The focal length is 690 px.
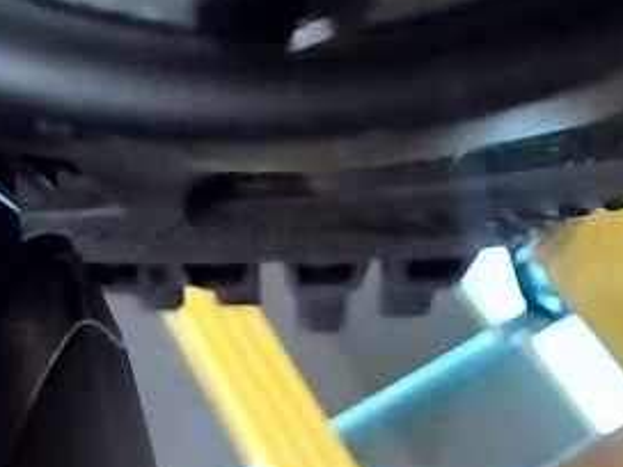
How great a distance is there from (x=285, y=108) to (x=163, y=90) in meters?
0.010

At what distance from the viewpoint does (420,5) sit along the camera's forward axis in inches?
2.43

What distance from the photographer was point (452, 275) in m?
0.092

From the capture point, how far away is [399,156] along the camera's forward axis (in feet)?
0.215

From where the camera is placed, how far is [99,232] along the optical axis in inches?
3.04

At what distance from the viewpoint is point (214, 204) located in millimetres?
74

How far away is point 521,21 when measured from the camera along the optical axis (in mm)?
63

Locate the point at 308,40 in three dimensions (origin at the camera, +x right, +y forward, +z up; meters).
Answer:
(-0.001, 0.060, 0.015)

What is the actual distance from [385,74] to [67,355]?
0.127 feet

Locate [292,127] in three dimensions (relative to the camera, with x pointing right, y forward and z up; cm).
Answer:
(-0.2, 6.1, 0.9)

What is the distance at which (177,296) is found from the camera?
9.9 cm

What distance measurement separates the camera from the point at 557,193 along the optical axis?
0.253ft

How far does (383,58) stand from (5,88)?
0.098 feet

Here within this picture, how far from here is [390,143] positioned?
6.4 cm

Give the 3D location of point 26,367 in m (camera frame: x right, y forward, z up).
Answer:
(-0.026, 0.059, -0.012)
